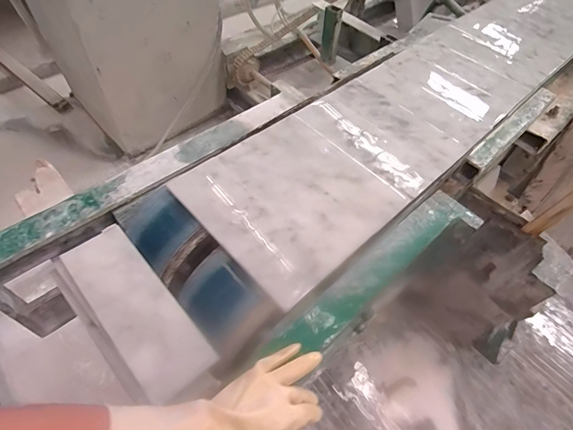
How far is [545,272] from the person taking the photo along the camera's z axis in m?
0.99

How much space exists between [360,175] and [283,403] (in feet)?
1.30

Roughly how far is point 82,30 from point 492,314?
1.58 meters

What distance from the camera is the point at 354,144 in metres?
0.70

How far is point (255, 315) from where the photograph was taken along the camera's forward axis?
52.6 centimetres

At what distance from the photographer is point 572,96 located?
0.90 meters

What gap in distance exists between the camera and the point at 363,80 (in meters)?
0.81

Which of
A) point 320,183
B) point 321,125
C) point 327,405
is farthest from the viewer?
point 327,405

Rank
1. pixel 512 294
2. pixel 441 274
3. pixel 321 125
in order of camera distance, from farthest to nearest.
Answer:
1. pixel 441 274
2. pixel 512 294
3. pixel 321 125

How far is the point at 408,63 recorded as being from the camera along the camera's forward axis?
2.808 ft

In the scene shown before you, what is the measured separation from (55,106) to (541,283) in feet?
6.83

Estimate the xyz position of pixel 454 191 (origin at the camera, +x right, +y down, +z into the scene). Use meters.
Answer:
(0.400, -0.057, 0.839)

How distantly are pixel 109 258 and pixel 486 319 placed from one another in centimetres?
100.3

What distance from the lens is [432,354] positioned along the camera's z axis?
3.906 ft

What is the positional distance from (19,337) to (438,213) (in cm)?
144.9

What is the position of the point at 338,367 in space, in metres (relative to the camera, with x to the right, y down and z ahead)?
(0.171, 0.494, 1.159)

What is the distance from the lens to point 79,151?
168.1 cm

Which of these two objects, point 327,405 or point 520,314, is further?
point 327,405

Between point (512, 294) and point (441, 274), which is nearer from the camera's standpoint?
point (512, 294)

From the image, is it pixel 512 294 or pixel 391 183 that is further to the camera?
pixel 512 294

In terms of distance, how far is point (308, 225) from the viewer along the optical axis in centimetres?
59.4

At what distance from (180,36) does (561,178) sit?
4.616ft

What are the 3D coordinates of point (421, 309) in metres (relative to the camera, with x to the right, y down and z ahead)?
(0.440, 0.306, 1.146)
